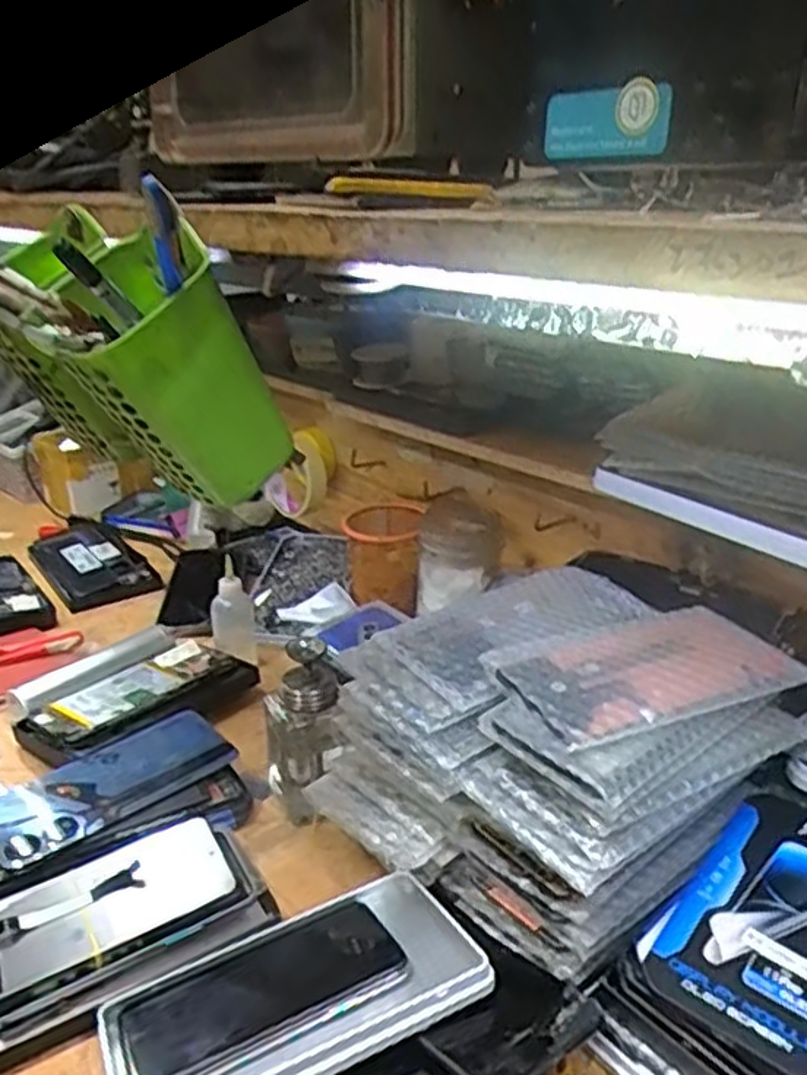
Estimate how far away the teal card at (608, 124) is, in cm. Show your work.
Edge pixels: (544, 121), (671, 115)
Real size across the view ≈ 5.1 cm
Size in the image = √((671 - 544)² + (121 - 115)²) = 127 px
Focal length ≈ 860 px
Distance = focal length · real size / size in the image = 860 · 5.1 / 127 = 34.5 cm
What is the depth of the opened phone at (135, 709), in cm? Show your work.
Edge pixels: (33, 756), (239, 660)
Real size across the view ≈ 18.6 cm
Size in the image = √((239 - 33)² + (756 - 660)²) = 227 px
Distance = focal length · real size / size in the image = 860 · 18.6 / 227 = 70.5 cm
